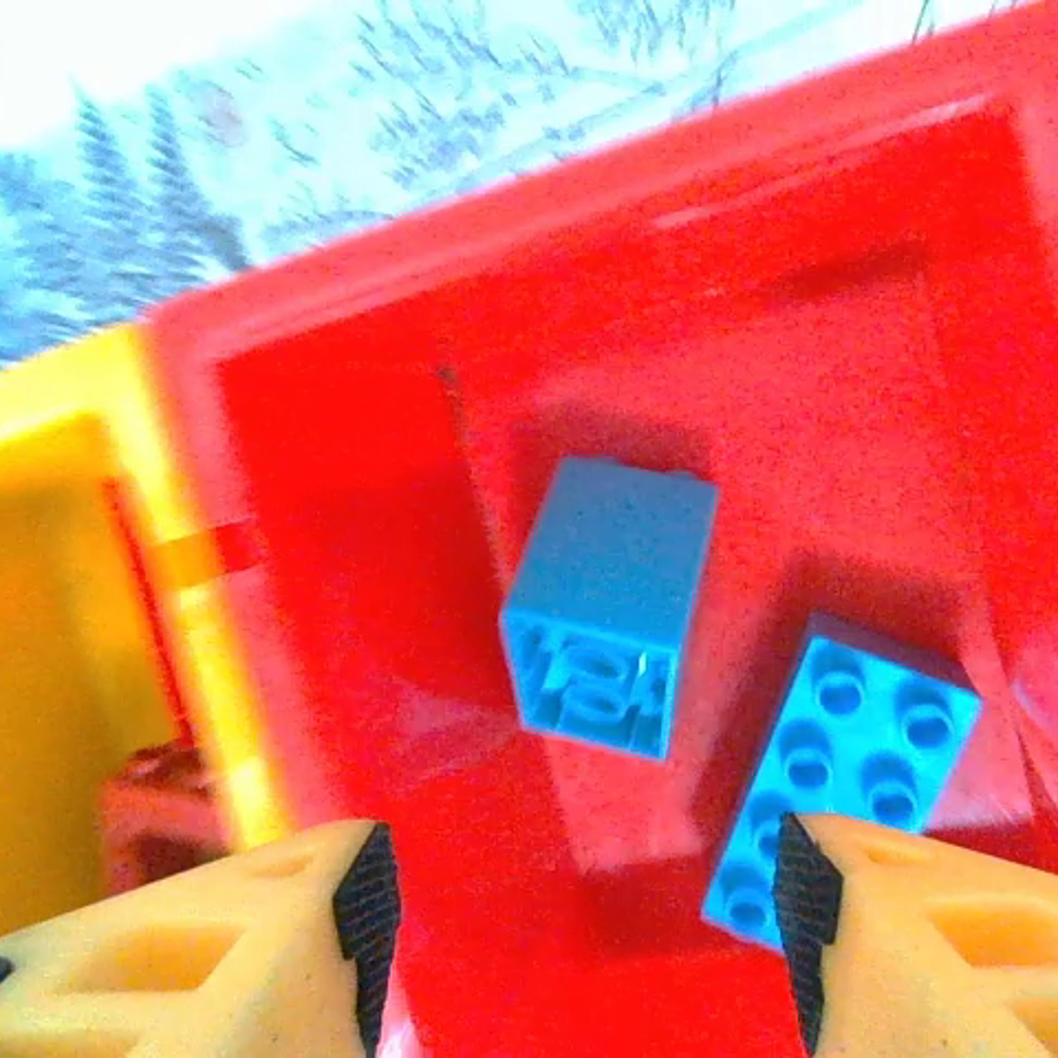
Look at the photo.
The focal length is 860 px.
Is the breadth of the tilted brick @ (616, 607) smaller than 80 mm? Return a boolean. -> true
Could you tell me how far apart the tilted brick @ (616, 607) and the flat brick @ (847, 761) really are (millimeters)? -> 54 mm
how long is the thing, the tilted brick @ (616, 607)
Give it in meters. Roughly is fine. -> 0.05 m
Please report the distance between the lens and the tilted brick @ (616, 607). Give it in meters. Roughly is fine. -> 0.15 m
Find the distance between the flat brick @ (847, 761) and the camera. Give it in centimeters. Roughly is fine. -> 16 cm
